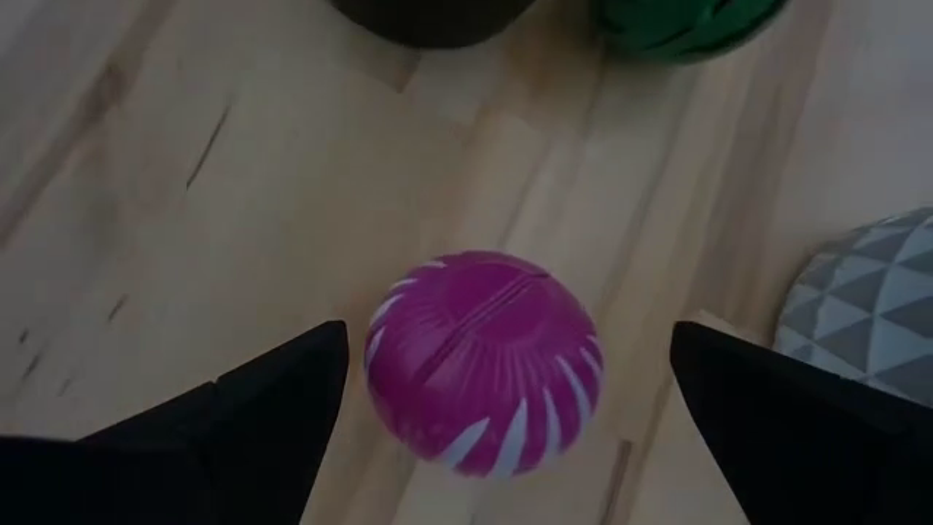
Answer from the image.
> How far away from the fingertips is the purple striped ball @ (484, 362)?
The Euclidean distance from the gripper fingertips to the purple striped ball @ (484, 362) is 0.6 inches.
